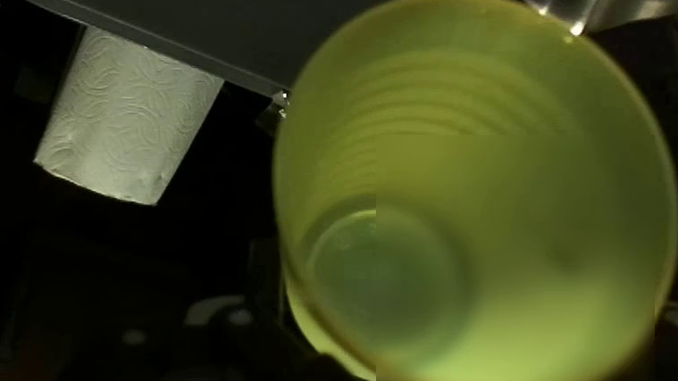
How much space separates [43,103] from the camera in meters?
1.41

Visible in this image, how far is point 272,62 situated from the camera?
46.0 centimetres

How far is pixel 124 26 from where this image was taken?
0.42 m

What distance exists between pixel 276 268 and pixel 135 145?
492 millimetres

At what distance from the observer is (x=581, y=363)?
0.474ft

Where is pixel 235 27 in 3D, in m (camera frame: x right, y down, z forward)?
(-0.071, -0.112, 0.447)

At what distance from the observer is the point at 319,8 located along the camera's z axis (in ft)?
1.56

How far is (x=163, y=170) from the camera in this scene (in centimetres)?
62.8

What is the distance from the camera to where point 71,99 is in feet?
1.94

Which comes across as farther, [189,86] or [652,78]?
[189,86]

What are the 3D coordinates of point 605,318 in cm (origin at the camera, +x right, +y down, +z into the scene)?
(5.4, 2.6, 13.9)

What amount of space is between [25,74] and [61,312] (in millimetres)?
681

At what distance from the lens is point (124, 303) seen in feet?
3.56

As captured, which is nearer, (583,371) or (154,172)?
(583,371)

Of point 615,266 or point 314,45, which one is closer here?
point 615,266

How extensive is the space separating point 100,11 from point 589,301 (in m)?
0.36

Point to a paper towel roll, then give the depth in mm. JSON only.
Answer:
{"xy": [126, 120], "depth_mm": 588}

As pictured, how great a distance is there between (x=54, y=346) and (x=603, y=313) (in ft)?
2.59
